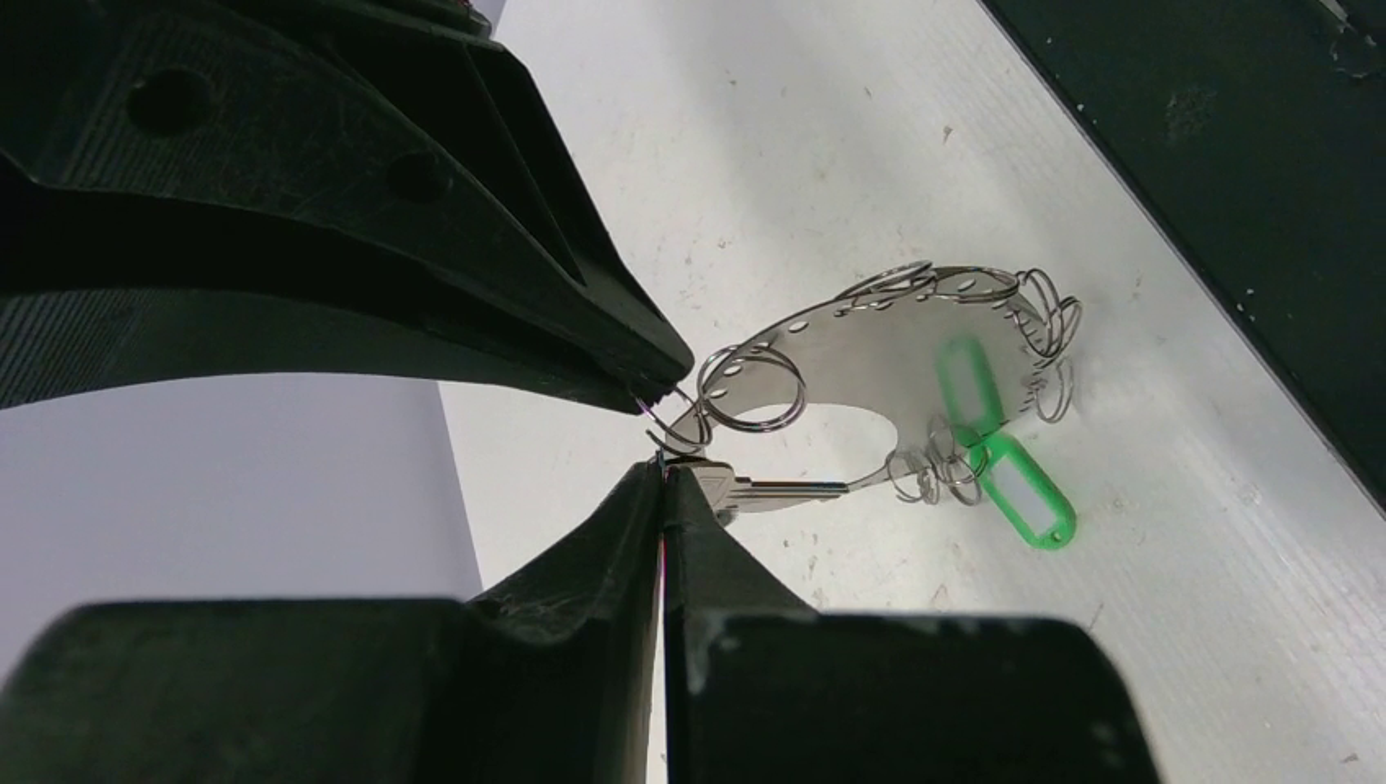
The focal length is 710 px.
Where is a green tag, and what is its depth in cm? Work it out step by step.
Position in the image: (1017, 482)
Endpoints: (1002, 511), (1044, 475)
Span in pixels = √((1044 - 1002)² + (511 - 475)²) = 55 px
True span ≈ 2.1 cm
Distance = focal length × true span / span in pixels = 710 × 2.1 / 55 = 27.1 cm
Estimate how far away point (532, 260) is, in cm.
11.8
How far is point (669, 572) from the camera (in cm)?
9.1
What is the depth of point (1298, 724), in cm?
20.2
